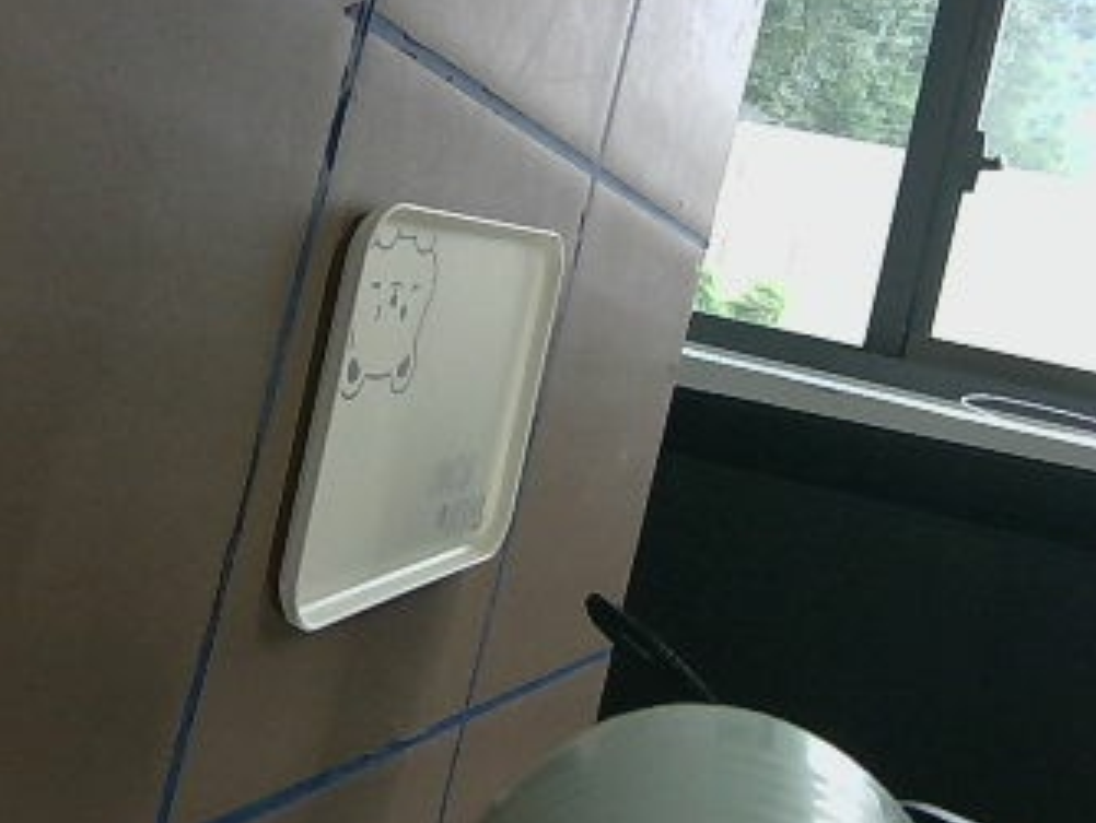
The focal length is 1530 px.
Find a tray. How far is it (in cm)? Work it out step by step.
Pixel: (431, 372)
Opposite edges: (383, 601), (463, 216)
Span in pixels = √((463 − 383)² + (601 − 216)²) = 393 px
Actual span ≈ 22.4 cm
Depth = focal length × actual span / span in pixels = 1530 × 22.4 / 393 = 87.2 cm
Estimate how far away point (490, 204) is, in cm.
91.3
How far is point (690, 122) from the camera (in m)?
1.322
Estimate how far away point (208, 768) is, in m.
0.718
